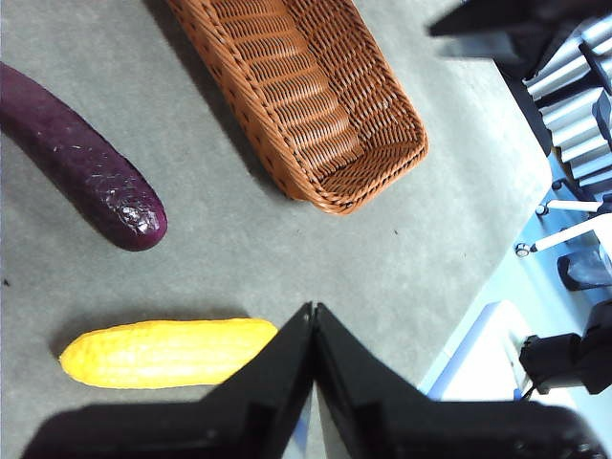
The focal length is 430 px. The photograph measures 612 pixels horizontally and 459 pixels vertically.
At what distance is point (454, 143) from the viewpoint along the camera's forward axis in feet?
2.00

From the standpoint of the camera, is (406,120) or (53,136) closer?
(53,136)

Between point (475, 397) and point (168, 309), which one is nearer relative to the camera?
point (168, 309)

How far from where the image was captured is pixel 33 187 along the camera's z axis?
269 mm

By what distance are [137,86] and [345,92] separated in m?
0.21

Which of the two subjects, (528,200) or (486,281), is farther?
(528,200)

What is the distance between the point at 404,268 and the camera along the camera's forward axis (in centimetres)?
45.5

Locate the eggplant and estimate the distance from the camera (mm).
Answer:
[81, 158], 255 mm

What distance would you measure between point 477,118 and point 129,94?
21.15 inches

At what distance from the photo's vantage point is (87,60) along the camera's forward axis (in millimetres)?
318

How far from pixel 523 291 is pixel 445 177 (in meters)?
1.83

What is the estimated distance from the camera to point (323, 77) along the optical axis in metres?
0.46

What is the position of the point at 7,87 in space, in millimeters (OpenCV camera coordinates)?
(-177, -83, 251)

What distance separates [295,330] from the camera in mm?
110

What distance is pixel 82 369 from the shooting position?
227 millimetres

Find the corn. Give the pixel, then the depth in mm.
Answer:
(167,353), 246 mm

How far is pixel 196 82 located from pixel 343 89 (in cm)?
16.2

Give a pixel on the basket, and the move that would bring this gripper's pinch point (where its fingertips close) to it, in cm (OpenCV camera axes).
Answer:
(297,91), offset (-1.5, -16.4, 29.6)

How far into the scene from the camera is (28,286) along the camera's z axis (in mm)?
249

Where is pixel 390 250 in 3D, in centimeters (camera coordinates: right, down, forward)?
(8.0, 2.1, 45.0)
